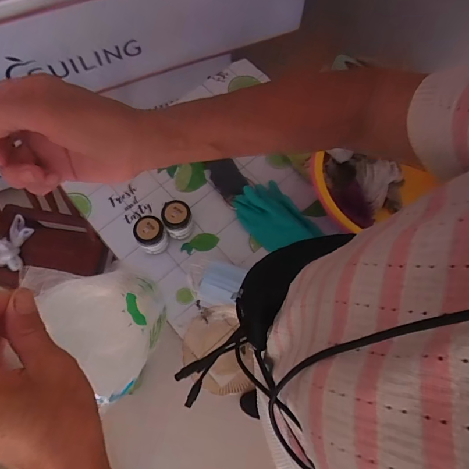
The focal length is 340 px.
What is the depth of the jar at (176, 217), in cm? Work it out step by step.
Opposite edges: (176, 200), (177, 239)
Actual span ≈ 9.1 cm
Span in pixels = √((177 − 176)² + (239 − 200)²) = 39 px
Depth = focal length × actual span / span in pixels = 340 × 9.1 / 39 = 79.3 cm
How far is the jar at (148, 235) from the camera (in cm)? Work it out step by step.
Opposite edges: (150, 215), (150, 254)
Actual span ≈ 8.8 cm
Span in pixels = 254 − 215 = 39 px
Depth = focal length × actual span / span in pixels = 340 × 8.8 / 39 = 76.7 cm
